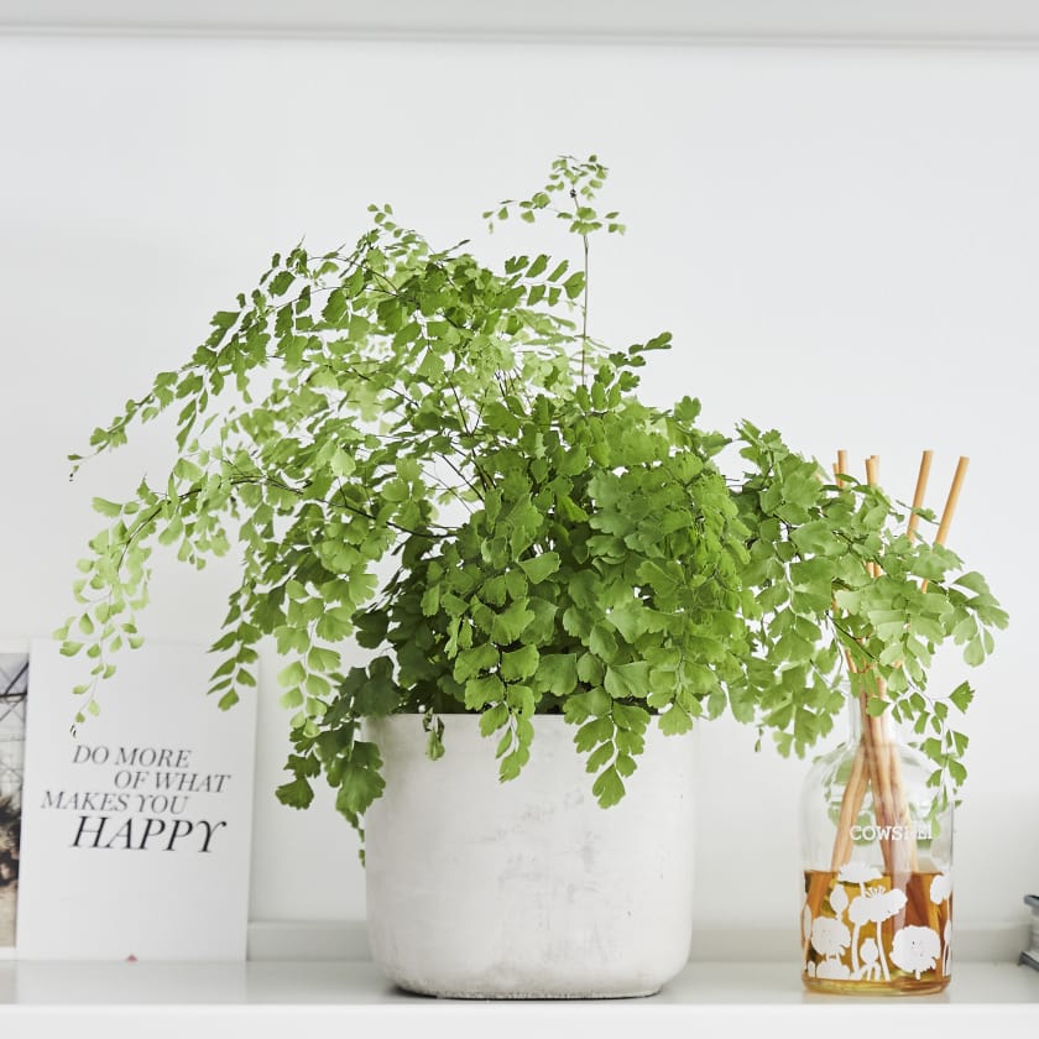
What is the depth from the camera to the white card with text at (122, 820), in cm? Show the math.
Edge pixels: (142, 648), (142, 961)
Real span across the line of sight ≈ 15.2 cm
Span in the image = 961 - 648 = 313 px
Focal length ≈ 3070 px
Depth = focal length × real span / span in the image = 3070 × 15.2 / 313 = 149.1 cm
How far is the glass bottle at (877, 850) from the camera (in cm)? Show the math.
Edge pixels: (860, 707), (856, 995)
Real span across the line of sight ≈ 12.8 cm
Span in the image = √((860 - 856)² + (995 - 707)²) = 288 px
Depth = focal length × real span / span in the image = 3070 × 12.8 / 288 = 136.4 cm
